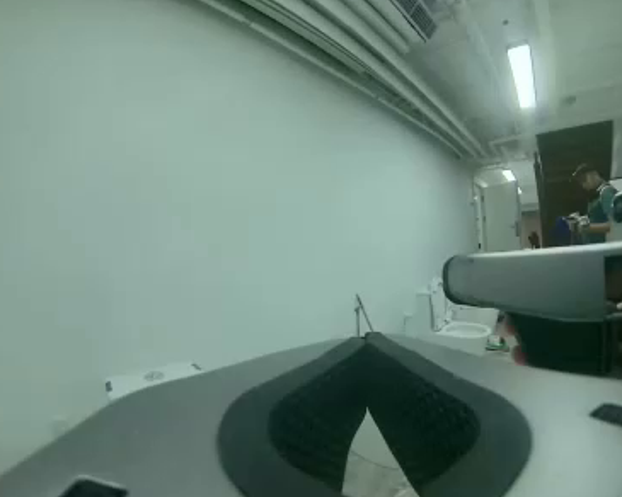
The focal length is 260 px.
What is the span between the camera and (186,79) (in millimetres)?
1091

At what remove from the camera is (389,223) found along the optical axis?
87.30 inches

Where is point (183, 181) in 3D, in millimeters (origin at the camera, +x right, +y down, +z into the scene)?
(-594, -294, 1137)

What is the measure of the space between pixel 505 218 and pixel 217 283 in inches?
210.55

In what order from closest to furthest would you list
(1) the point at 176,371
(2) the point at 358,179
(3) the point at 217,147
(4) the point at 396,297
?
1. (1) the point at 176,371
2. (3) the point at 217,147
3. (2) the point at 358,179
4. (4) the point at 396,297

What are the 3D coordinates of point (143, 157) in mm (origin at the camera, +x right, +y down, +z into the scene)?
(-737, -370, 1018)

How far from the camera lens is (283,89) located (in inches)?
57.68

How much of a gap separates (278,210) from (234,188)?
28.6 cm

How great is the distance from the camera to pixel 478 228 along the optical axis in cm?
423.0

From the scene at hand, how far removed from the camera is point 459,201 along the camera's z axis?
3.586m

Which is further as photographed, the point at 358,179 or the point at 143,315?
the point at 358,179

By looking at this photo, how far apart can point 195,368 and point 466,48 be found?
2.914m

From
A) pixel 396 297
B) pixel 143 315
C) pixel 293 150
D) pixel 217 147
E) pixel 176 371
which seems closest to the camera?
pixel 176 371

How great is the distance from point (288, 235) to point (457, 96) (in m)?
2.702

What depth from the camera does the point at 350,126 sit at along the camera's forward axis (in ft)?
6.196

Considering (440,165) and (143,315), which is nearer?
(143,315)

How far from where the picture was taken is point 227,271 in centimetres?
129.0

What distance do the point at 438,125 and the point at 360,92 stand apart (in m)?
1.226

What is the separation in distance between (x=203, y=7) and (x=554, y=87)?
3.333m

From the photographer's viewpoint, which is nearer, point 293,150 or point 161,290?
point 161,290

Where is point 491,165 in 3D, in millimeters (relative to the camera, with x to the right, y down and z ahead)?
(3521, -1586, 4115)

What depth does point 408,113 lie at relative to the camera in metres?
2.314

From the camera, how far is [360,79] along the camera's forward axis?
72.11 inches
